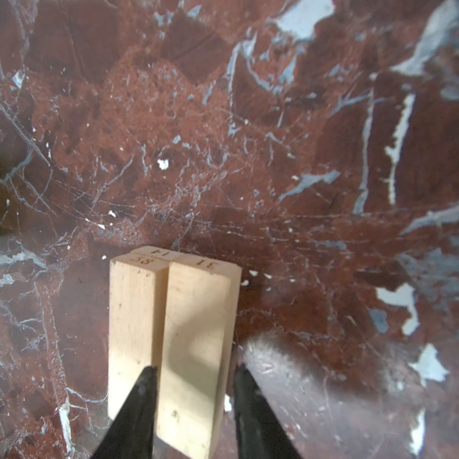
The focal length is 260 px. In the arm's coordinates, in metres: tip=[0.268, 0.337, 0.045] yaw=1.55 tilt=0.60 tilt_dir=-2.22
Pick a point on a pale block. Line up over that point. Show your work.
Pale block: at (202, 279)
Spot straight below the gripper: (194, 372)
Error right in the image ≈ 0.002 m
Error up in the image ≈ 0.033 m
Image right, in the arm's axes = (cos(yaw), sin(yaw)) = (cos(1.55), sin(1.55)) = (0.021, 1.000)
Image up, in the arm's axes = (-sin(yaw), cos(yaw)) = (-1.000, 0.021)
Move = error right * image right + error up * image up = 0.002 * (0.021, 1.000) + 0.033 * (-1.000, 0.021) = (-0.033, 0.003) m
Goal = tip + move = (0.268, 0.337) + (-0.033, 0.003) = (0.235, 0.340) m
Distance to move = sqrt((-0.033)^2 + 0.003^2) = 0.033 m
Already lined up (within 0.02 m)? 0.033 >= 0.02, so no
